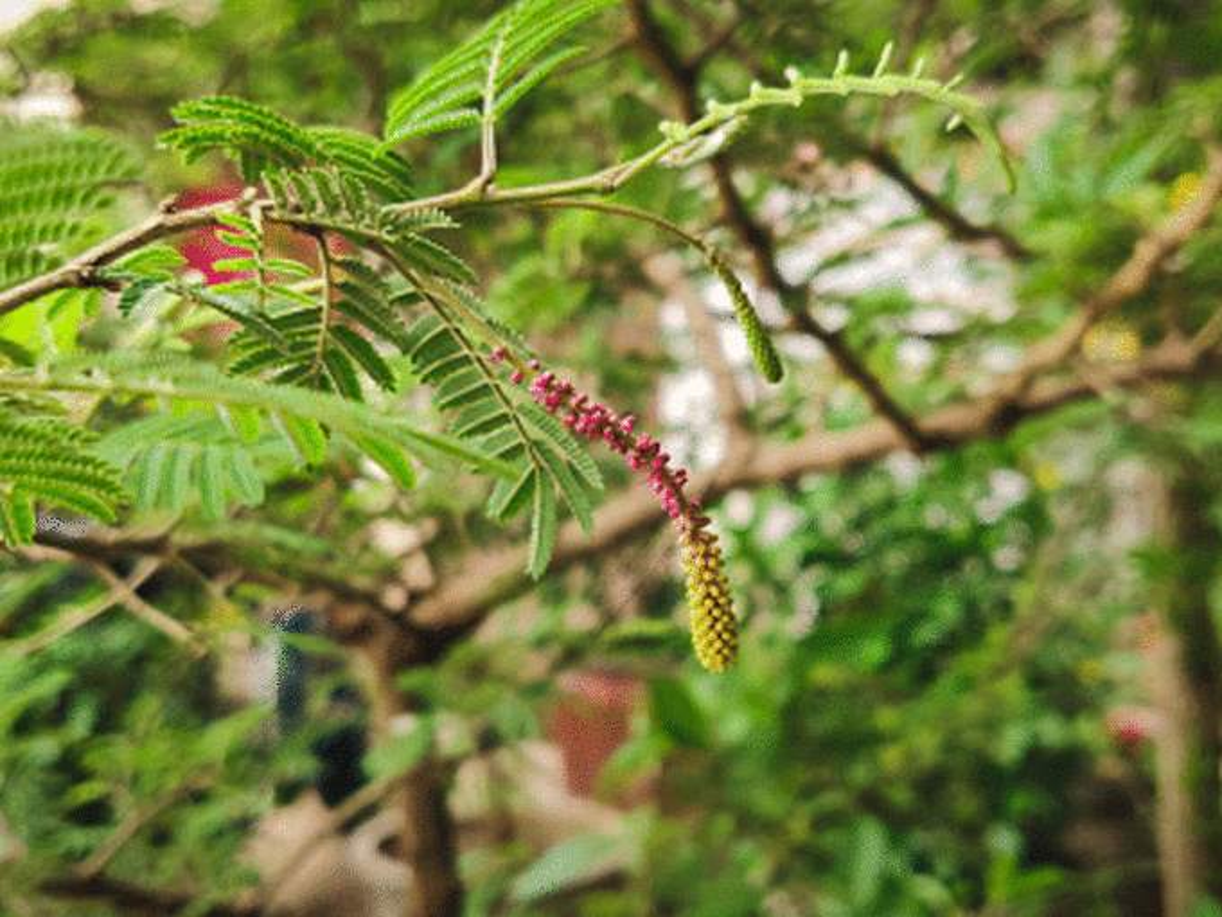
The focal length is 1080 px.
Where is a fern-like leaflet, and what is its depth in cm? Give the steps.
Location: (500, 419)
Opposite edges: (425, 297), (586, 527)
Span in pixels = √((586 − 425)² + (527 − 297)²) = 281 px
Actual span ≈ 4.1 cm
Depth = focal length × actual span ÷ span in pixels = 1080 × 4.1 ÷ 281 = 15.8 cm
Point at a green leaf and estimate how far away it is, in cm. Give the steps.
Location: (565, 867)
Opposite edges: (513, 896), (617, 840)
Span in pixels = √((617 − 513)² + (896 − 840)²) = 118 px
Actual span ≈ 5.2 cm
Depth = focal length × actual span ÷ span in pixels = 1080 × 5.2 ÷ 118 = 47.6 cm
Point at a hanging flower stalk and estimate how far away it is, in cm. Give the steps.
Location: (672, 500)
Opposite edges: (500, 349), (737, 655)
Span in pixels = √((737 − 500)² + (655 − 349)²) = 387 px
Actual span ≈ 5.0 cm
Depth = focal length × actual span ÷ span in pixels = 1080 × 5.0 ÷ 387 = 14.0 cm
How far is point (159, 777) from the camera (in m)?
0.418
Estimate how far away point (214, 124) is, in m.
0.138
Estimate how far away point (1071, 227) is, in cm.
41.3
